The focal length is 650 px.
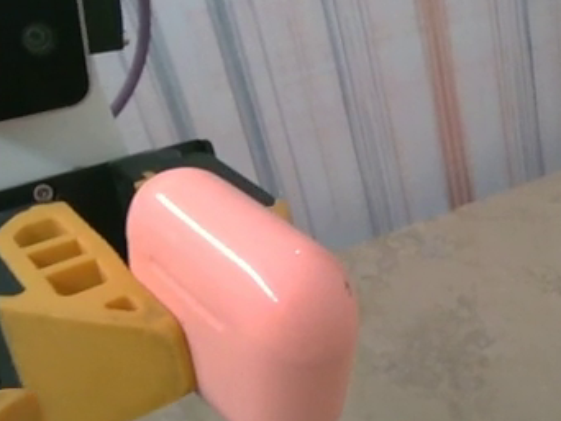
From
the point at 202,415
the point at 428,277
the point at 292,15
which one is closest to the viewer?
the point at 202,415

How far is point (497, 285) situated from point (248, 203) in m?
0.51

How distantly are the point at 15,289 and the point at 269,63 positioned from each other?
0.58 meters

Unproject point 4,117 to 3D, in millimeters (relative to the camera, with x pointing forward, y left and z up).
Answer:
(173, 69, 24)

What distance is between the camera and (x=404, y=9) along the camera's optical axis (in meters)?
0.69

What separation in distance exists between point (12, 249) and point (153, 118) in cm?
54.9

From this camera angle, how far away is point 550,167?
81.0 centimetres

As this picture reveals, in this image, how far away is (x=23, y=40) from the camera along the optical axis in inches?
6.64

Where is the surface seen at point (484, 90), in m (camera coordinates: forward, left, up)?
(0.752, -0.246, 0.145)

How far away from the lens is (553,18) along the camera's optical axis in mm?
732

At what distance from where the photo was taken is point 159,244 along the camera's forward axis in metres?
0.13

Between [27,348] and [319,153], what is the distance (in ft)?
2.03

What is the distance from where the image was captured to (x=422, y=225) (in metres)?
0.72

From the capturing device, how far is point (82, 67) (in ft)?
0.58

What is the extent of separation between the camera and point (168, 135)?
694 mm

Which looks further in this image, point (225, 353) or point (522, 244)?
point (522, 244)

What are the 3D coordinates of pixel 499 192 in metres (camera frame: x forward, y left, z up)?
(0.809, -0.284, 0.023)

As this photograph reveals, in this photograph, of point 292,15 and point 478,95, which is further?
point 478,95

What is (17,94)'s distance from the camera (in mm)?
172

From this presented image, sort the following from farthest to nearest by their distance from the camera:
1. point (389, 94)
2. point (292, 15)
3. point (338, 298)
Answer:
point (389, 94), point (292, 15), point (338, 298)

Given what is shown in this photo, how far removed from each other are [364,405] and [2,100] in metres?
0.40

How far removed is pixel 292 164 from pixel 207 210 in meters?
0.61
